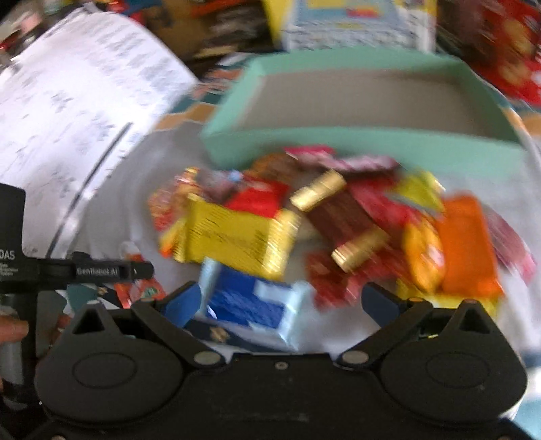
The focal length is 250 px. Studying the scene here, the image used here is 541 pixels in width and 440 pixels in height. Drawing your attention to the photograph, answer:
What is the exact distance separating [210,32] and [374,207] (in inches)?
28.88

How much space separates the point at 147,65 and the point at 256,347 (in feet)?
2.017

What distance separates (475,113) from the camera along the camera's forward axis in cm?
26.5

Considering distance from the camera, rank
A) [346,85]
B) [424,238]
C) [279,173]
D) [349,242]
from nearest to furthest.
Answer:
[424,238], [349,242], [279,173], [346,85]

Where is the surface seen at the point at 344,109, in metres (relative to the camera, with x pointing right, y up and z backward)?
(0.088, 0.155, -0.311)

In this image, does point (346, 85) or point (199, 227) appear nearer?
point (199, 227)

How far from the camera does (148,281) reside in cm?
22.8

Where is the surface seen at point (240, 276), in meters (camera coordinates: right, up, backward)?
(-0.033, -0.043, -0.201)

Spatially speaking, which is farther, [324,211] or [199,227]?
[199,227]

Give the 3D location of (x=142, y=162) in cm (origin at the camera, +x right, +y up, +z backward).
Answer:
(-22.4, 9.8, -35.5)

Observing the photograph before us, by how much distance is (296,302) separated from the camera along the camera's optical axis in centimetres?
18.8

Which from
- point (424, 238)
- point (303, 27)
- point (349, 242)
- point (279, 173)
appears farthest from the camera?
point (303, 27)

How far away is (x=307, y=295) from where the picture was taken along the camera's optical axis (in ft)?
0.649

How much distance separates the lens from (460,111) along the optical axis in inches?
10.79

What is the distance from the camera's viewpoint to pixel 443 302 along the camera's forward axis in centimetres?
14.7

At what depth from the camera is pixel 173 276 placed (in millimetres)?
233

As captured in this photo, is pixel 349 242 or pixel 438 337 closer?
pixel 438 337

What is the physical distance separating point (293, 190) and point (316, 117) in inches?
5.45

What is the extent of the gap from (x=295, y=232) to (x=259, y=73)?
1.141ft

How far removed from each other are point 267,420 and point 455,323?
63 mm

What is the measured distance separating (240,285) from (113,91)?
505mm

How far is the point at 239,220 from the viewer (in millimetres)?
220

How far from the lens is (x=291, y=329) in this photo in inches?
7.27
